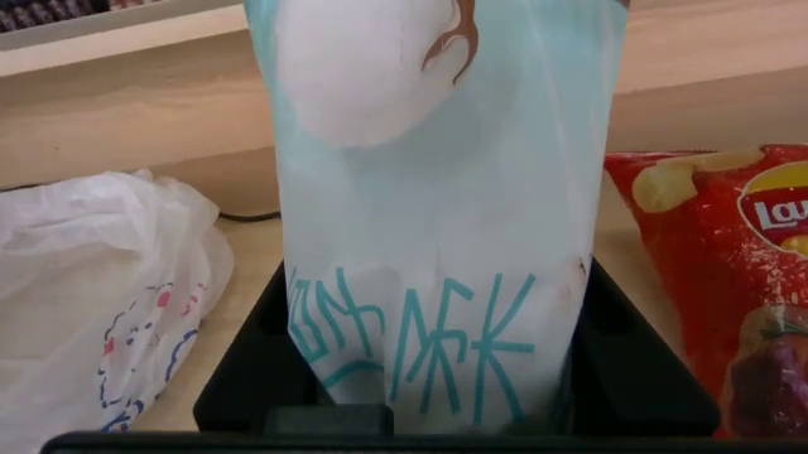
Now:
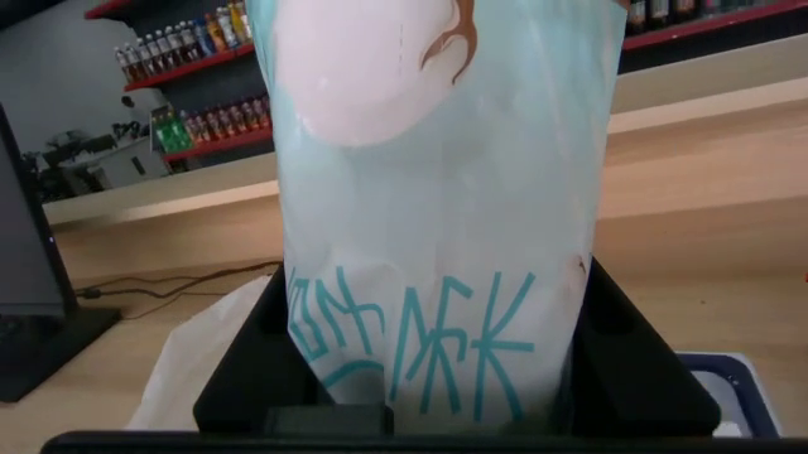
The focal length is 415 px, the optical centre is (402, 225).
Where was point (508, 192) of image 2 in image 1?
moved
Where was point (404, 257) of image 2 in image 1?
moved
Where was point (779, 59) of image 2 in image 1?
out of view
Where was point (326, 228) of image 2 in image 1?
moved
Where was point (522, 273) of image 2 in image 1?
moved
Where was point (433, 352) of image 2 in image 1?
moved
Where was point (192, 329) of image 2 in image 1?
out of view
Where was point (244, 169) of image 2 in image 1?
out of view
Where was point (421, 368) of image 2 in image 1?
moved
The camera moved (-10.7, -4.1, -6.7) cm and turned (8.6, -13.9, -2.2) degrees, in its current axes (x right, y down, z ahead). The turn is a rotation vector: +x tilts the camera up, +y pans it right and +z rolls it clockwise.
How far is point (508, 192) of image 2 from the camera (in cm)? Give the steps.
Match in image 1: it moved, so can't triangulate
Estimated depth ≈ 6.4 cm
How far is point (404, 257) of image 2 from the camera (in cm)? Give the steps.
Match in image 1: it moved, so can't triangulate
Estimated depth ≈ 6.6 cm
